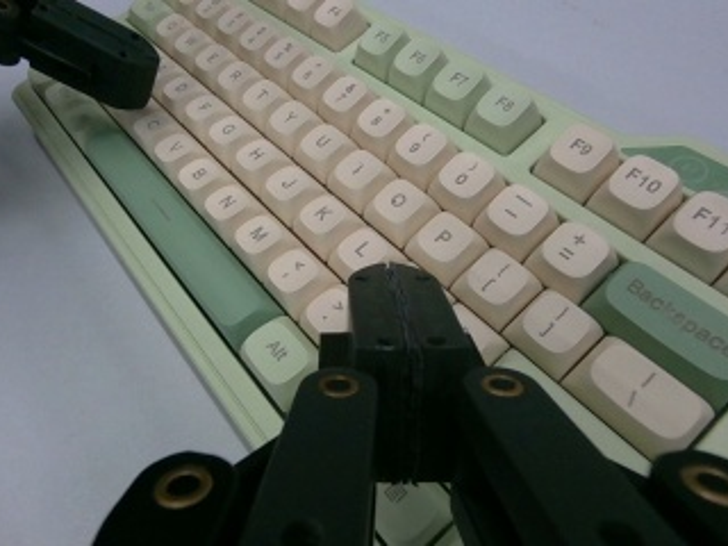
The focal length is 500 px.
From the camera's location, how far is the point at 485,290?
13.2cm

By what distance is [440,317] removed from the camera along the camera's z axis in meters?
0.081

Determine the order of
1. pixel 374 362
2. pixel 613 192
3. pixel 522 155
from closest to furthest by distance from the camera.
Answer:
pixel 374 362 < pixel 613 192 < pixel 522 155

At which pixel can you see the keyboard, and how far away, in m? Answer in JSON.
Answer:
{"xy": [456, 194], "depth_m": 0.146}

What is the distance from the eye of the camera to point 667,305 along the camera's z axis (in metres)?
0.119

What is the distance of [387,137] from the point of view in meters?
0.162

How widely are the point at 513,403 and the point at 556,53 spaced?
20.6 centimetres

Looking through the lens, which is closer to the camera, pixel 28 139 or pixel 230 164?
pixel 230 164

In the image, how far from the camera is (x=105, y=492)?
147 mm

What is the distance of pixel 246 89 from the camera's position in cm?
19.1

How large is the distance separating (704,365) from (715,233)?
3.4cm

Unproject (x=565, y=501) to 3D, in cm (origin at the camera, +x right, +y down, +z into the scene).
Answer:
(1.9, 2.2, 4.7)

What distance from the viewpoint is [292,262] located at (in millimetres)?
146

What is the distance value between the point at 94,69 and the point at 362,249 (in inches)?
4.48

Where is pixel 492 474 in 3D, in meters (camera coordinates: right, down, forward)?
(0.015, 0.023, 0.057)

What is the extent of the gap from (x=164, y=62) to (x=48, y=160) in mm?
79

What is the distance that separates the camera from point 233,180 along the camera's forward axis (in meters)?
0.171

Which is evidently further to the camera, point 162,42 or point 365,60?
point 162,42
